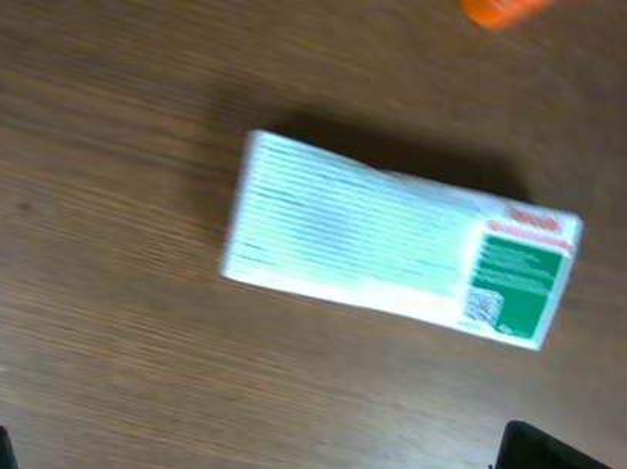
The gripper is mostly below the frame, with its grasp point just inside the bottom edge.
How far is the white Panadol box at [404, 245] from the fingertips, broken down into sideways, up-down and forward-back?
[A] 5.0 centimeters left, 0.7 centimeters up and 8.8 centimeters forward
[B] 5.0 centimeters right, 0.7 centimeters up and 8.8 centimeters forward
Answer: B
